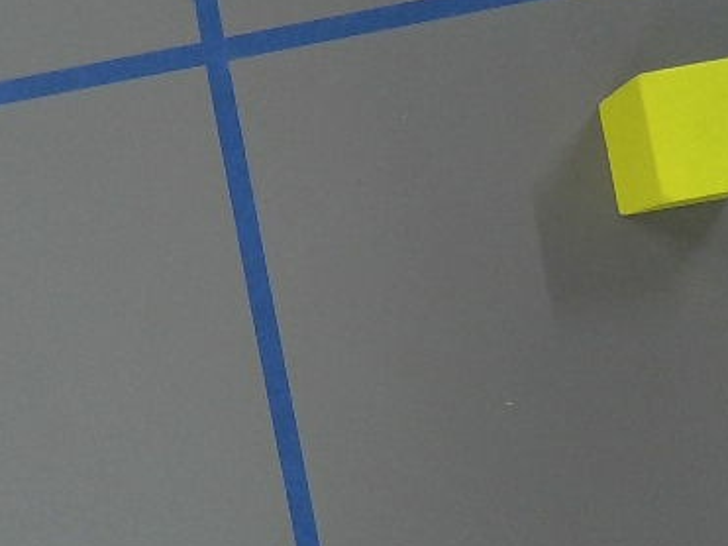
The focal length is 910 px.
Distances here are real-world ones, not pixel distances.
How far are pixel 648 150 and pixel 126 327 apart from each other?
0.22 m

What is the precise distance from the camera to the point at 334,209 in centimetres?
38.9

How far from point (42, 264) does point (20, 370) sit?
0.151 ft

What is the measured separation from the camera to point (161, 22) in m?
0.39

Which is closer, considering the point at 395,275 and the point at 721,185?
the point at 721,185

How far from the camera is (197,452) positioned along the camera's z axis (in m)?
0.38

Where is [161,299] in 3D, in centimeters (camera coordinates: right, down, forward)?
(-8.6, 1.1, 38.2)

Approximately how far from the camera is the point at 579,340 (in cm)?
39.2

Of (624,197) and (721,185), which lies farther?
(624,197)

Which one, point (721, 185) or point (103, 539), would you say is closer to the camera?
point (721, 185)

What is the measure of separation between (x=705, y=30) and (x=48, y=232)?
0.967ft

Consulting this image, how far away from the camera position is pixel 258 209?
38.6 cm

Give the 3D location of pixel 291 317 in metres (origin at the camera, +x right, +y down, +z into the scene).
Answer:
(-0.031, 0.019, 0.385)

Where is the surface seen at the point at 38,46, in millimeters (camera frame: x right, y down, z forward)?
(-141, -99, 386)

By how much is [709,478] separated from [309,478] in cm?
16.7

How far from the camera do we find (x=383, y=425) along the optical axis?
0.39 meters

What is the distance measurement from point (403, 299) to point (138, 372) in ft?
0.38

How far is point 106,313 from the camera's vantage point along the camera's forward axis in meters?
0.38

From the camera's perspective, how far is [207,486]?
1.247ft

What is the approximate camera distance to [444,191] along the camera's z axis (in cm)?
39.2

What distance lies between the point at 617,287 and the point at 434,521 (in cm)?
12.5
